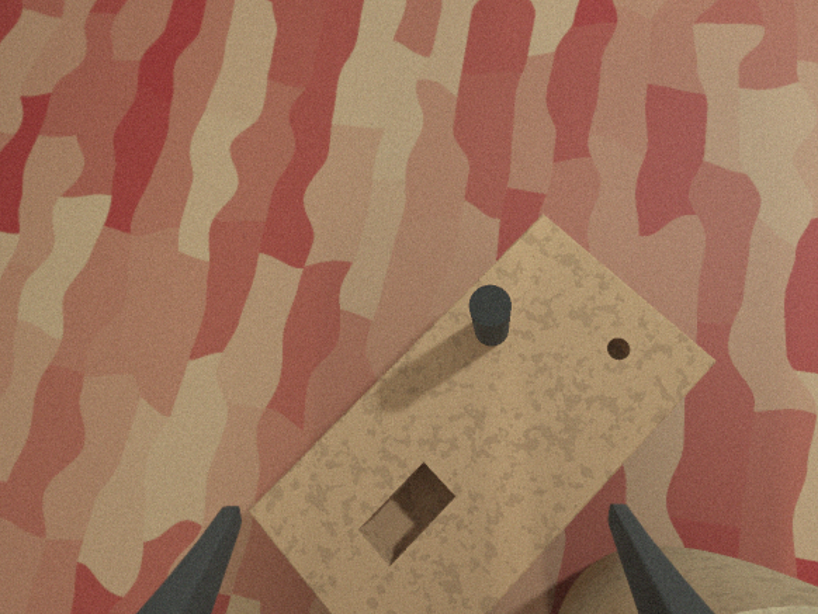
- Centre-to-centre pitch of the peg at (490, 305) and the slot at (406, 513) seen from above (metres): 0.055
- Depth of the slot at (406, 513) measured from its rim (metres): 0.017
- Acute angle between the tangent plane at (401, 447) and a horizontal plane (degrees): 0
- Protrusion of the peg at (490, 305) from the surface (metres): 0.034
